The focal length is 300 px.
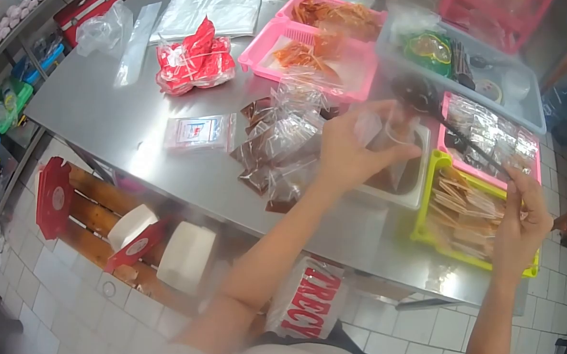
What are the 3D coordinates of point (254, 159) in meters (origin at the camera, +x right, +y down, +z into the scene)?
(-0.056, -0.033, 0.566)

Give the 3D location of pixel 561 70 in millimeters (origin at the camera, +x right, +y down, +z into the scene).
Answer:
(1849, -754, 1221)

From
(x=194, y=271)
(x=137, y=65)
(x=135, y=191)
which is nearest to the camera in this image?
(x=137, y=65)

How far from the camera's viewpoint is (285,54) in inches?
27.28

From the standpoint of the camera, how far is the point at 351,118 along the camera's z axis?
29.8 cm

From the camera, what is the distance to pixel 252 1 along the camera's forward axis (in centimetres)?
79.4

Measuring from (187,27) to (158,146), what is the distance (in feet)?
1.357

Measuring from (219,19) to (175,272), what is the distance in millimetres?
739

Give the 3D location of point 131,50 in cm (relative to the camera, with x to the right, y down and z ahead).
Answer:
(-44.4, -35.7, 70.8)

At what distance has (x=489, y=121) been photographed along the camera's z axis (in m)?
0.565

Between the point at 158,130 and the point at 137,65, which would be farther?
the point at 137,65

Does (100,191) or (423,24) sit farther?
(100,191)

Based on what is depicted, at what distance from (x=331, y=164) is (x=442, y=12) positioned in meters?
0.757

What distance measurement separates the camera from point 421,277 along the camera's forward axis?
0.477 m

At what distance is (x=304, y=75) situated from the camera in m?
0.598

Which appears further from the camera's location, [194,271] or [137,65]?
[194,271]

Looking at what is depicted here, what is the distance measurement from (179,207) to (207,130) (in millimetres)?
417

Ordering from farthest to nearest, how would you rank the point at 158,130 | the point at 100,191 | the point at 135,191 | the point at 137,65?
the point at 135,191
the point at 100,191
the point at 137,65
the point at 158,130

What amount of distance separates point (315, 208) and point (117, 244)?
76.4 centimetres

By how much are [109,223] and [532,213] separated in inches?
43.31

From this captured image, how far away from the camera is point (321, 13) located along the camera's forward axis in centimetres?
73.9

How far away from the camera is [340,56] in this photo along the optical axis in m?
0.686

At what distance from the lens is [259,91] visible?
66.0cm
